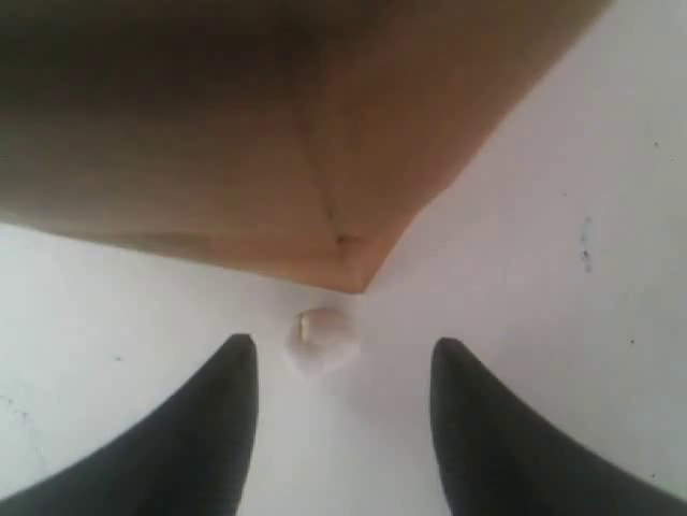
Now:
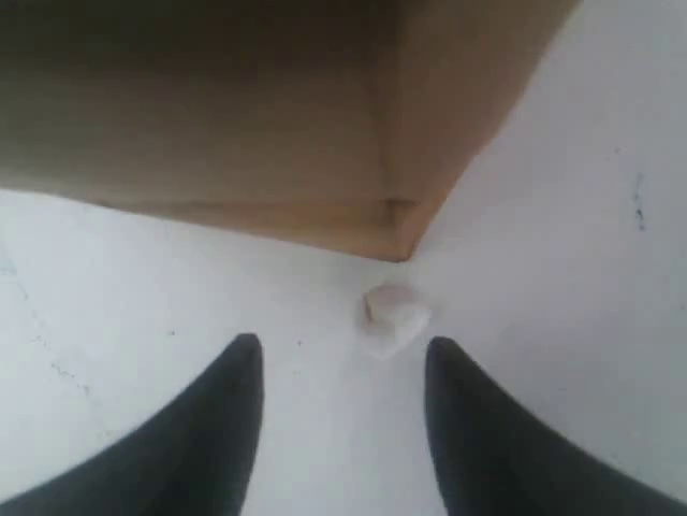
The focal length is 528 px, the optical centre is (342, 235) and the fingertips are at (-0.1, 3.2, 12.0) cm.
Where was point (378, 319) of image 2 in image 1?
[307, 341]
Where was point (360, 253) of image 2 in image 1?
[309, 283]
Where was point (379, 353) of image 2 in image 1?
[305, 376]
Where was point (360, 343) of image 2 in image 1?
[289, 366]
